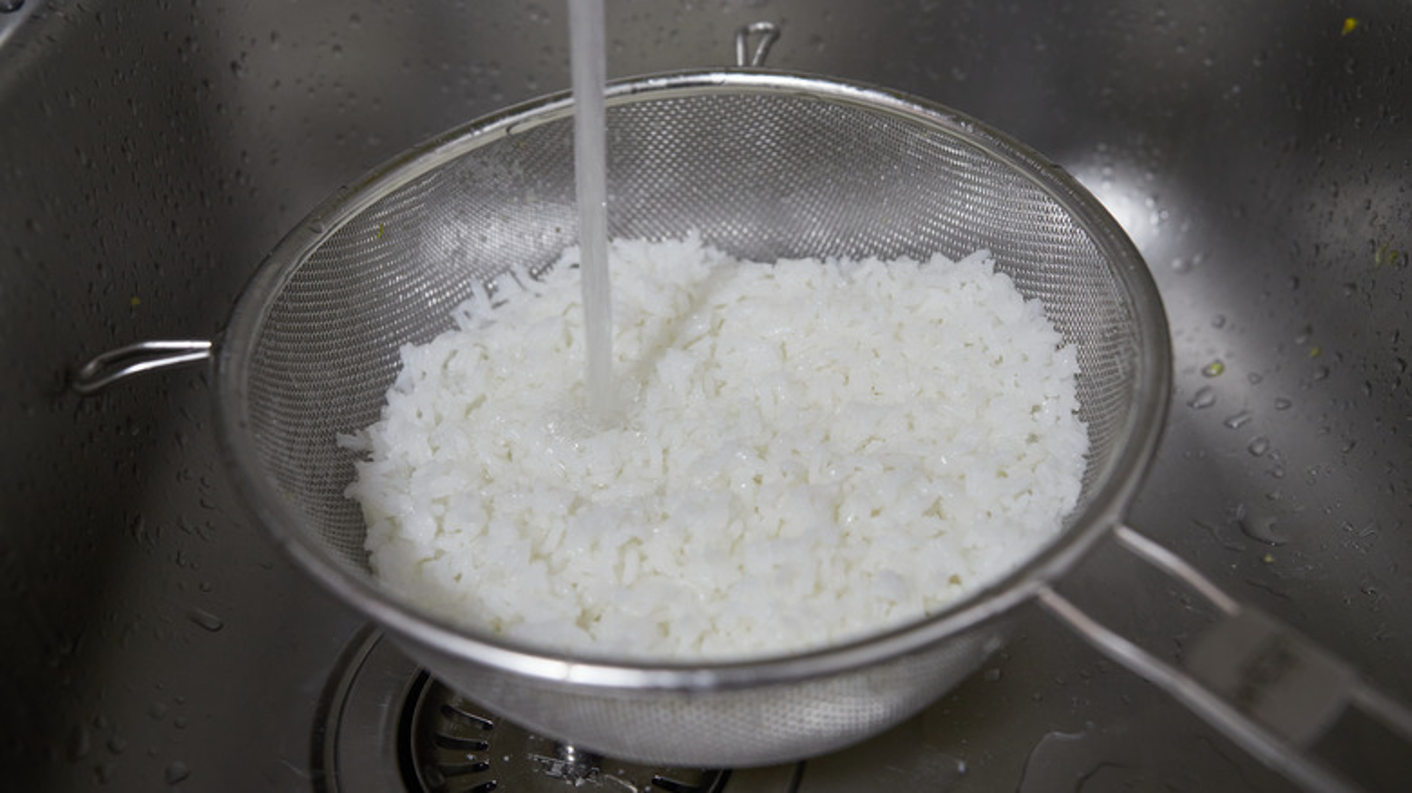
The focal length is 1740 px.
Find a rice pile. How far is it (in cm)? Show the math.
Pixel: (723, 455)
Edges: (353, 493), (1076, 417)
Size in pixels = √((1076 - 353)² + (493 - 417)²) = 727 px
Actual size ≈ 15.8 cm
Distance from the camera = focal length × actual size / size in pixels = 1740 × 15.8 / 727 = 37.8 cm
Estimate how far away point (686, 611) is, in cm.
34.7
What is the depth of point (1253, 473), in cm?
43.2
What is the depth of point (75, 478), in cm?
38.0
